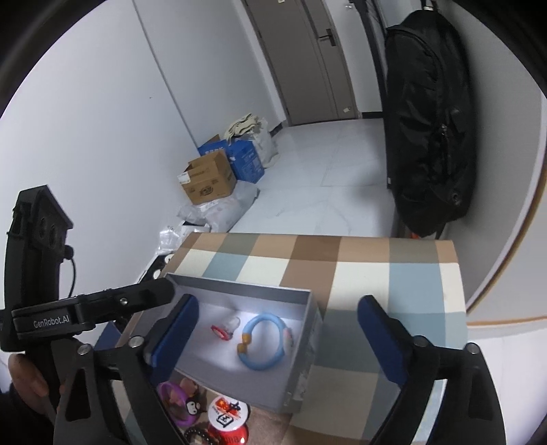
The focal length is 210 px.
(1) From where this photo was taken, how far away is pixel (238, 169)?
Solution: 48.0 in
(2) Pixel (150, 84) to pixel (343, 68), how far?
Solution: 69.9 in
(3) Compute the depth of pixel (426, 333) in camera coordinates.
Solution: 5.7 in
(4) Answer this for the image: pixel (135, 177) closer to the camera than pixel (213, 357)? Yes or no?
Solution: no
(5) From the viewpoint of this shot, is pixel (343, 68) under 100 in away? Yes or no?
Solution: yes
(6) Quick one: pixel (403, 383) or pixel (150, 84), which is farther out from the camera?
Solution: pixel (150, 84)
